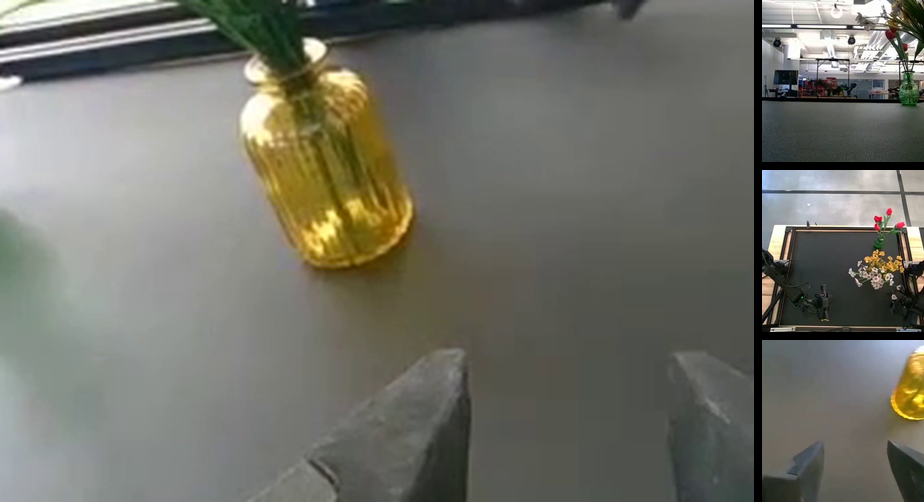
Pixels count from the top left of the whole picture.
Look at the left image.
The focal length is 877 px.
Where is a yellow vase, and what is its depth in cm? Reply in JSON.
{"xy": [330, 155], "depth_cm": 37.2}
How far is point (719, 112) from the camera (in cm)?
45.0
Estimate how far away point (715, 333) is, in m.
0.336
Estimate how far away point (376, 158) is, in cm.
39.5
